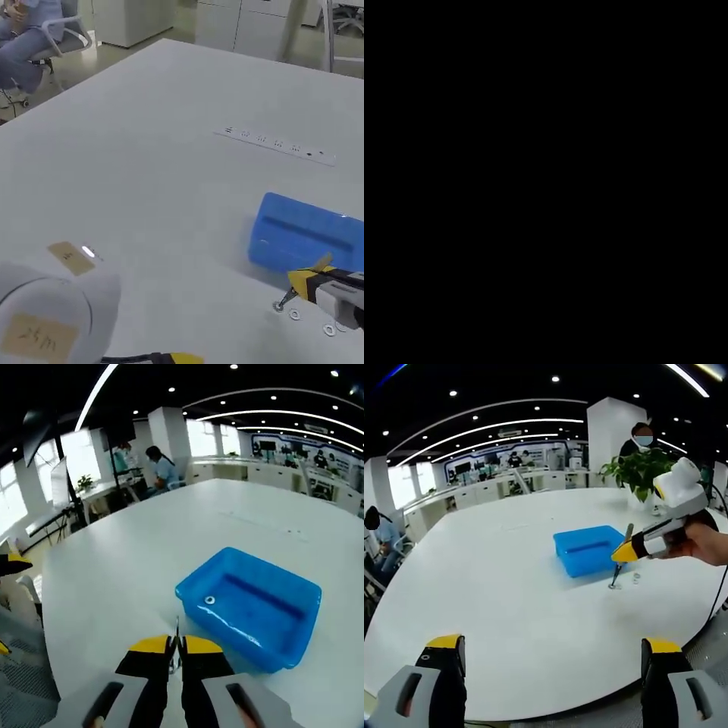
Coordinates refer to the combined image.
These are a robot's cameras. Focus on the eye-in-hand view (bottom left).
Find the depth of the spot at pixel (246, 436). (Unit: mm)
5243 millimeters.

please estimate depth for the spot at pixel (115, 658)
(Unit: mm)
162 millimeters.

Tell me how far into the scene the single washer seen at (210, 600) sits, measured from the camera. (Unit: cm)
22.9 centimeters.

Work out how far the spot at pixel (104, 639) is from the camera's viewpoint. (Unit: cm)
18.7 centimeters.

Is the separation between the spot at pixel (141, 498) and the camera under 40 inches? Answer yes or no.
No.

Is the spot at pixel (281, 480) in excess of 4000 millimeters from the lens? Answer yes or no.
No.

